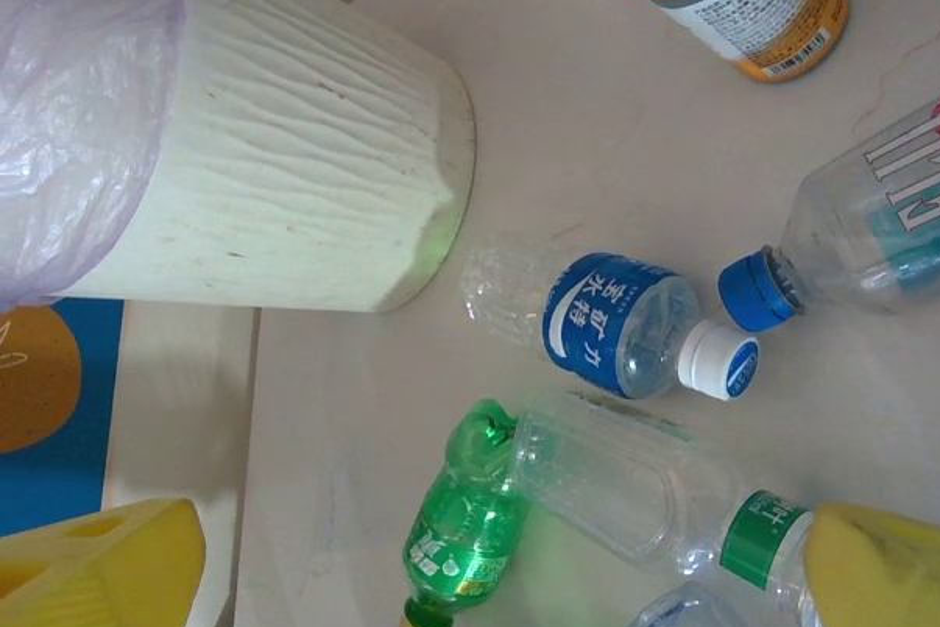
If the crushed blue-label bottle at (x=616, y=322) were picked up and set down at the green bottle at (x=466, y=538), which way would it have moved across the image: left or right? left
Moving the blue cap marked FIJI at (x=756, y=294) toward the green bottle at (x=466, y=538): is that a move to the left or to the right in this view? left
For the blue cap marked FIJI at (x=756, y=294) to reach the green bottle at (x=466, y=538), which vertical direction in the image does it need to move? down
In the direction the gripper is pointing, would moving 90 mm leave the fingertips short of the blue cap marked FIJI at (x=756, y=294)? Yes or no? Yes.
